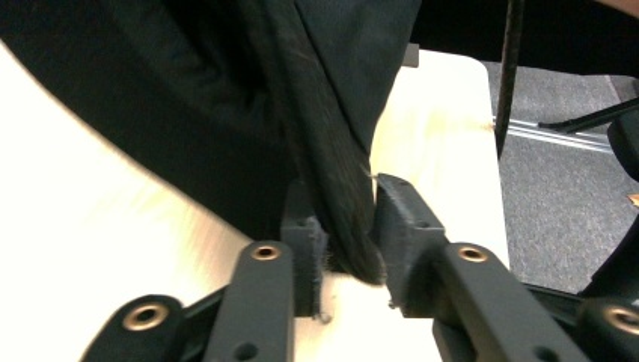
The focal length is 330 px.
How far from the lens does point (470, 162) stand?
270mm

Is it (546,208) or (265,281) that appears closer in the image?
(265,281)

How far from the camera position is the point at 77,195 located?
24.1 centimetres

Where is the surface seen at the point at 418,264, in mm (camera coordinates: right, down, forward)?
(24, 20, 79)

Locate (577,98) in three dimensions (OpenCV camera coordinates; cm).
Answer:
(105.9, -33.8, 133.0)

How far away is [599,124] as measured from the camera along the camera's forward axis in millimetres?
1138

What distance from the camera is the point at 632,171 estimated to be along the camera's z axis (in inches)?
10.78

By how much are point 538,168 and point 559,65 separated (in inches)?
15.92

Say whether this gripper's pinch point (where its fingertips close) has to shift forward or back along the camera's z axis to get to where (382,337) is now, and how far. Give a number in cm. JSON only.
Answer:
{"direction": "forward", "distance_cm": 7.3}

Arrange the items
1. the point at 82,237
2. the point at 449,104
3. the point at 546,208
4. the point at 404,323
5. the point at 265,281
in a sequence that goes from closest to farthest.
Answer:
the point at 265,281 < the point at 404,323 < the point at 82,237 < the point at 449,104 < the point at 546,208

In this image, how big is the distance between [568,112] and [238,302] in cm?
160.0

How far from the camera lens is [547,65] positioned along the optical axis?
3.901ft

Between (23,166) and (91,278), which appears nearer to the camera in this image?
(91,278)

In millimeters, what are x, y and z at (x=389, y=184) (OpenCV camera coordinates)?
(21, 1, 98)

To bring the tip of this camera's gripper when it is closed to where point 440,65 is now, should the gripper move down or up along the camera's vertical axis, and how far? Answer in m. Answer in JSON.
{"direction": "up", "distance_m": 0.133}

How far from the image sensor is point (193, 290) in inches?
7.89

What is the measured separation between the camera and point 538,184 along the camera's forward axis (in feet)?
3.450

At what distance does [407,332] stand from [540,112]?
1.399 meters

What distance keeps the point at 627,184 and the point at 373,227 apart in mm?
1372

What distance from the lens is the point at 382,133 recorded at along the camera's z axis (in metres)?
0.288

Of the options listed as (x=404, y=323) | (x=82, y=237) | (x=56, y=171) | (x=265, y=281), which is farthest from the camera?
(x=56, y=171)

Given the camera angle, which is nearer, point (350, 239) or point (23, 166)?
point (350, 239)

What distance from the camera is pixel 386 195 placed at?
0.093 m

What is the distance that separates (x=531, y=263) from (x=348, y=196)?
1008 millimetres

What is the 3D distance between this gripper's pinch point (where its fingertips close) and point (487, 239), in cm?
15.9

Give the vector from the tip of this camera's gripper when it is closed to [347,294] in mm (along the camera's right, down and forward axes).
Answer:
(7, 62, 87)

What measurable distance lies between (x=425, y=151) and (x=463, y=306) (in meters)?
0.229
